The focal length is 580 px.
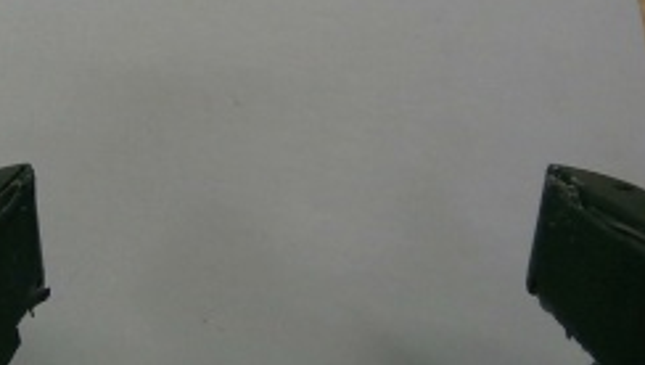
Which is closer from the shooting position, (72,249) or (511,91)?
(72,249)

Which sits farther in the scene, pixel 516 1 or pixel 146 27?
pixel 516 1

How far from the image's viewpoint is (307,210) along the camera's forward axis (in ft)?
0.481

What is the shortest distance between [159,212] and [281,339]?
4.2 cm

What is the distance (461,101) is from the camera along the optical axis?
174 millimetres

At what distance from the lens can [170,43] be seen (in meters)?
0.167

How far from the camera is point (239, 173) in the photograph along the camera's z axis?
0.148 m

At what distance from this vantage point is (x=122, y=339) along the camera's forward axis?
122 mm

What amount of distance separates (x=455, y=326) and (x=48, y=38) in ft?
0.448

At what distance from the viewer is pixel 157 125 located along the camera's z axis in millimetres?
152

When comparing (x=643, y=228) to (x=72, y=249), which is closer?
(x=643, y=228)

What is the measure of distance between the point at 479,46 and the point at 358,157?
6.1 centimetres

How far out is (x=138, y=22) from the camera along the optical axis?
0.556ft

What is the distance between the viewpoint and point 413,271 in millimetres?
143

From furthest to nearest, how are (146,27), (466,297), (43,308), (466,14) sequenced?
(466,14) → (146,27) → (466,297) → (43,308)

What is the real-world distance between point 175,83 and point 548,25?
0.403 ft

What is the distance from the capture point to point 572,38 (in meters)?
0.196

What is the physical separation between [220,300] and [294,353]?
2.0 cm

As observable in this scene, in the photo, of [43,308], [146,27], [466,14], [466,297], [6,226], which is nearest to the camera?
[6,226]

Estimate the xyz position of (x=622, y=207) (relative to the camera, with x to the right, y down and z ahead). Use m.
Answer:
(0.040, 0.003, 0.084)

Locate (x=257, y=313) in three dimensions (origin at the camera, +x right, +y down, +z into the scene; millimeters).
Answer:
(-15, 30, 131)

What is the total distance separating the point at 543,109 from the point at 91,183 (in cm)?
13.0

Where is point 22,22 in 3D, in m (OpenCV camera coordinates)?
(-0.091, -0.049, 0.162)
